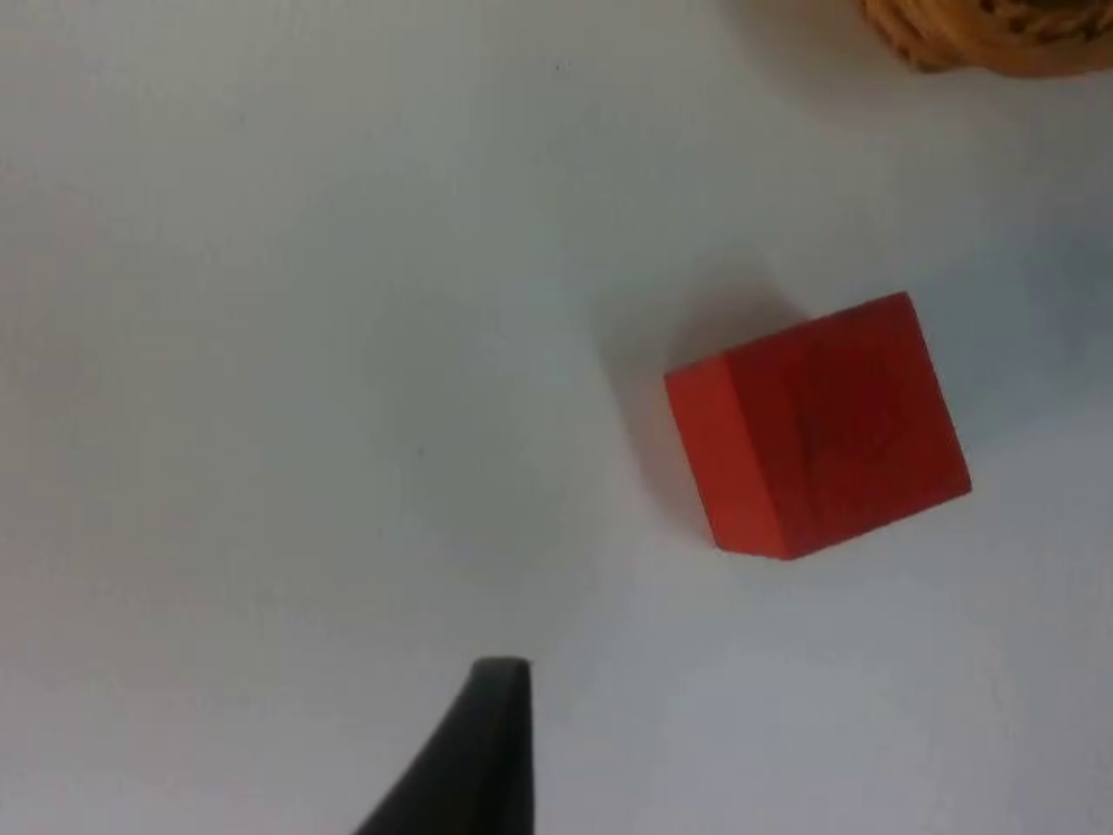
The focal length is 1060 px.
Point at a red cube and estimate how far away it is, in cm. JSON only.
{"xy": [818, 430], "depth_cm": 24.0}
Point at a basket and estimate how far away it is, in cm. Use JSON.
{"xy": [1030, 39], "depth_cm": 24.1}
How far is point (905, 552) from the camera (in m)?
0.296
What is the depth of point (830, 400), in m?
0.241
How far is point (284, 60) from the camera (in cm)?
27.6
